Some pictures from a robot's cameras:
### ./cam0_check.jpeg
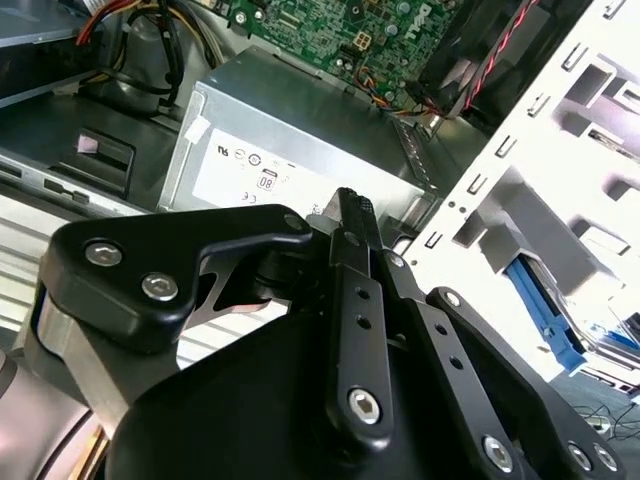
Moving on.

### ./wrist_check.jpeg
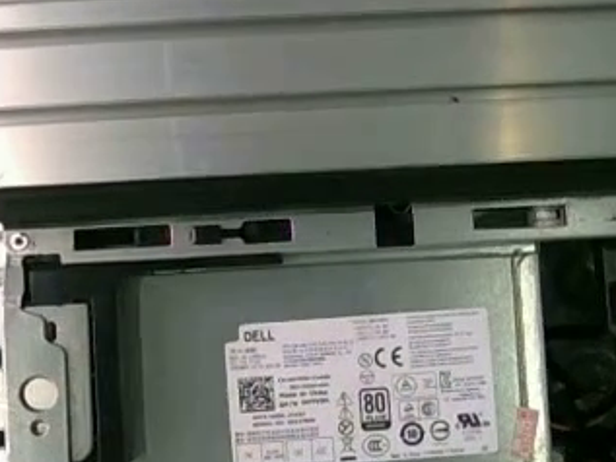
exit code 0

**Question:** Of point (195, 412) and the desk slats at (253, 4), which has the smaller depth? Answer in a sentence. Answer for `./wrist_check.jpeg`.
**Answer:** Comparing point (195, 412) and the desk slats at (253, 4), the smaller distance from the camera belongs to point (195, 412).

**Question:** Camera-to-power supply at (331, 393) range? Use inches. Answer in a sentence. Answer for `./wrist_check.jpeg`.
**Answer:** Along the camera's viewing axis, the power supply at (331, 393) is 8.7 inches out.

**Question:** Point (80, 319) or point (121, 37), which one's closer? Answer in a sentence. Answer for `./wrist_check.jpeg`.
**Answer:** Of the two, point (121, 37) and point (80, 319), the one nearest the camera is point (80, 319).

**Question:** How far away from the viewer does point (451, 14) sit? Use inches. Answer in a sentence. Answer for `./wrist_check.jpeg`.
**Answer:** The distance from the camera to point (451, 14) is 15.9 inches.

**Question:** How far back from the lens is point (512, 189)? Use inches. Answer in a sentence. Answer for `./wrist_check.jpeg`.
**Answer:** The camera depth at point (512, 189) is 8.7 inches.

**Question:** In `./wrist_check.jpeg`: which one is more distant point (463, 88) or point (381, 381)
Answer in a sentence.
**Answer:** Of point (463, 88) and point (381, 381), the more distant from the viewpoint is point (463, 88).

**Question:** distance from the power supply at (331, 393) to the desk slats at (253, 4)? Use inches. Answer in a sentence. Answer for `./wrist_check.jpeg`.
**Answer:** The distance of the power supply at (331, 393) from the desk slats at (253, 4) is about 9.4 inches.

